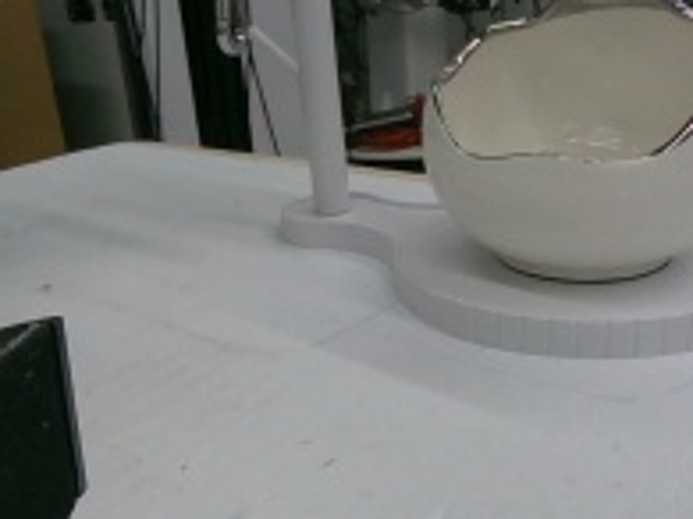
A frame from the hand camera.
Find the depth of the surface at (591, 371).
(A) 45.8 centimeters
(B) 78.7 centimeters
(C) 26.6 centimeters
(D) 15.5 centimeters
C

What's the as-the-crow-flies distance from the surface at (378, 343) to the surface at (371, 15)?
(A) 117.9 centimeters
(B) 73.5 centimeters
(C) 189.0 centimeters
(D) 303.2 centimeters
D

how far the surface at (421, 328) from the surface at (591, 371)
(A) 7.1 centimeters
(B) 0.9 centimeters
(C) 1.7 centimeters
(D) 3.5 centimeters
A

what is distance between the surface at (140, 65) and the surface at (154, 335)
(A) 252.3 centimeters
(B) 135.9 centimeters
B

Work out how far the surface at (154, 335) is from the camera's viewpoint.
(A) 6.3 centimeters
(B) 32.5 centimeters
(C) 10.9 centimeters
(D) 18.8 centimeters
B

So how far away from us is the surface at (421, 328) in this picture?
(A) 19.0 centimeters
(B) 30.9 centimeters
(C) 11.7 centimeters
B

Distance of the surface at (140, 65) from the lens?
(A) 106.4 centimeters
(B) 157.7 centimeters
B

